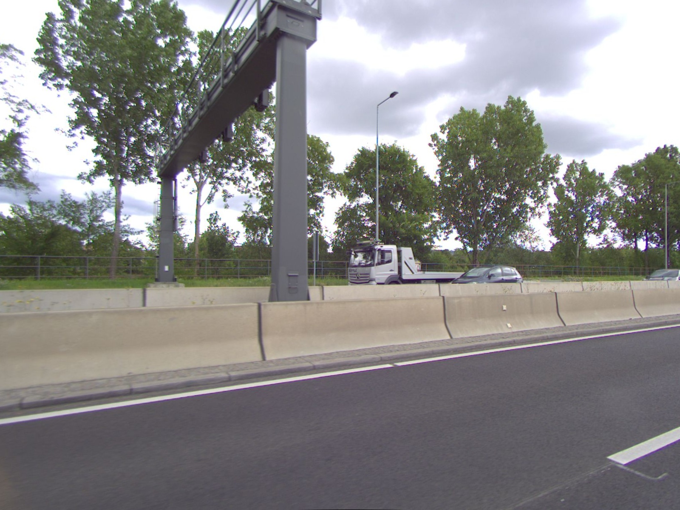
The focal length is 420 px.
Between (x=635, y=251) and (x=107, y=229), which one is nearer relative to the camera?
(x=107, y=229)

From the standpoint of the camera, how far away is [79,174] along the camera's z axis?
25267 millimetres

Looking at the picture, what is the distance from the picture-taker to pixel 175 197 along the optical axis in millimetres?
19818

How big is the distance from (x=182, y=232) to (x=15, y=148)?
34.9 ft

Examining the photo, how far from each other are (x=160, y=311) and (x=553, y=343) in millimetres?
6344

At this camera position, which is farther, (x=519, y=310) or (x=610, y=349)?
(x=519, y=310)

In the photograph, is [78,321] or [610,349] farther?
[610,349]

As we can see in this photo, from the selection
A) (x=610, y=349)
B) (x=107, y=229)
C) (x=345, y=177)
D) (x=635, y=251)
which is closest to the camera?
(x=610, y=349)

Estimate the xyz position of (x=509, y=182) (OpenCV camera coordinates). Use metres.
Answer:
(16.83, -6.88, 40.87)

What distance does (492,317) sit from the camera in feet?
27.1

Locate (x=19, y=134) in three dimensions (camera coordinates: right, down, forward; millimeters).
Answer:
(-16404, -5956, 22091)

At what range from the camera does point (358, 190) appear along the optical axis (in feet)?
120

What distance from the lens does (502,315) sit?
8.41m

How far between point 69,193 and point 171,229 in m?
13.2

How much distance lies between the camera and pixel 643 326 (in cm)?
953

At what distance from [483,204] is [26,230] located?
3907cm

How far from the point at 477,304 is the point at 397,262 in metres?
12.4

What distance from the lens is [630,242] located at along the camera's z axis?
2361 inches

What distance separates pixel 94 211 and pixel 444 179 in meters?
30.4

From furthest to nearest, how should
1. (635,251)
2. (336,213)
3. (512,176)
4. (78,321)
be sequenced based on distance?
(635,251) → (512,176) → (336,213) → (78,321)

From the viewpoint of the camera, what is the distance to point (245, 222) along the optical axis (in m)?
32.2

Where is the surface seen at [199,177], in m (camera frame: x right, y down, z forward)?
(-9.25, -4.93, 27.90)

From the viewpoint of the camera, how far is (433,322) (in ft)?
24.4
